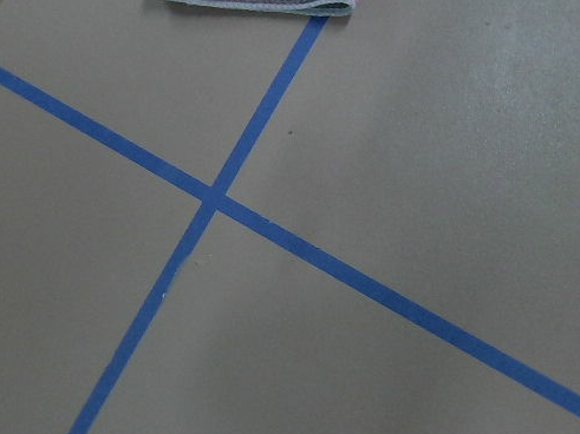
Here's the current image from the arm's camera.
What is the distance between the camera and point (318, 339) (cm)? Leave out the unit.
30.7

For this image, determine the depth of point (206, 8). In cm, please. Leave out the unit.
33.9

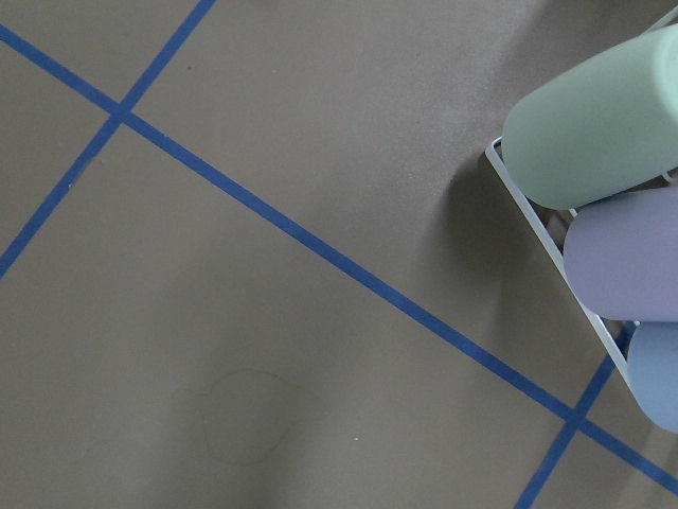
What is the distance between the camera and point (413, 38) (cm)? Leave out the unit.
37.2

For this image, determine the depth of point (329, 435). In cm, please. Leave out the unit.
34.0

